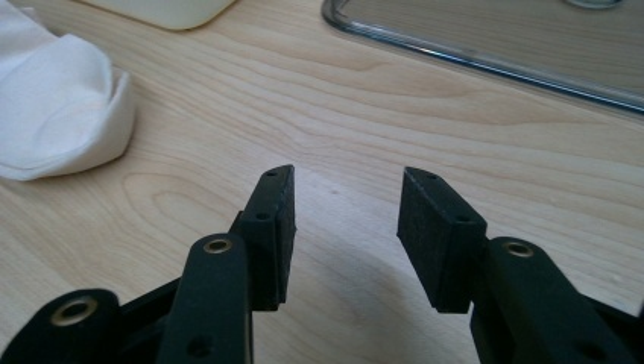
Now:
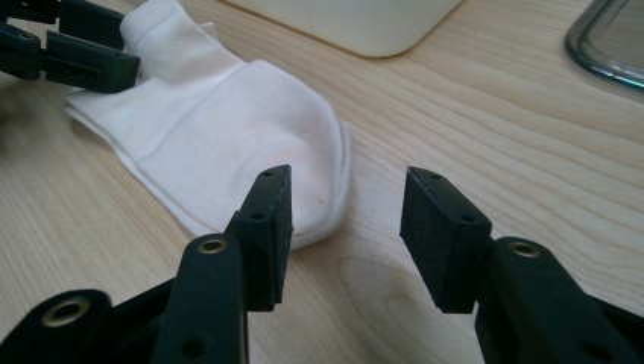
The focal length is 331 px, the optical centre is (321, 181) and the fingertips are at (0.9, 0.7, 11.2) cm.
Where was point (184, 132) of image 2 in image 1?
out of view
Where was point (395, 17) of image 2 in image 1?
out of view
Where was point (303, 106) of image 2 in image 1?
[100, 68]
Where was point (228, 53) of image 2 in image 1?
[44, 31]
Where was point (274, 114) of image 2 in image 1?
[79, 76]
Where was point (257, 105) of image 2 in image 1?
[65, 71]
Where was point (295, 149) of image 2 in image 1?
[94, 102]
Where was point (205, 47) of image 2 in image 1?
[21, 24]
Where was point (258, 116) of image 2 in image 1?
[66, 79]
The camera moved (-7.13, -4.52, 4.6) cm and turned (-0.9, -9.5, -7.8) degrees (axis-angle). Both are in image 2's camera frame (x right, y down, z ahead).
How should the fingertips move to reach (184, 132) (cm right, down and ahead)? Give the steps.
Same point in image 1: out of view, so can't triangulate
Depth by eye ≈ 16.2 cm
Right of the camera = (x − centre x) × depth / focal length = (184 − 321) × 16.2 / 331 = -6.7 cm
Down from the camera = (y − centre y) × depth / focal length = (132 − 181) × 16.2 / 331 = -2.4 cm
Offset = (right, down, depth) − fingertips = (-6.7, -2.4, 16.2) − (0.9, 0.7, 11.2) = (-7.6, -3.1, 5.0) cm
Between the fingers? no
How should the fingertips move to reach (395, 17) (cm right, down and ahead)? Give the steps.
Same point in image 1: out of view, so can't triangulate
Depth by eye ≈ 16.2 cm
Right of the camera = (x − centre x) × depth / focal length = (395 − 321) × 16.2 / 331 = 3.6 cm
Down from the camera = (y − centre y) × depth / focal length = (17 − 181) × 16.2 / 331 = -8.0 cm
Offset = (right, down, depth) − fingertips = (3.6, -8.0, 16.2) − (0.9, 0.7, 11.2) = (2.7, -8.7, 5.0) cm
Between the fingers? no
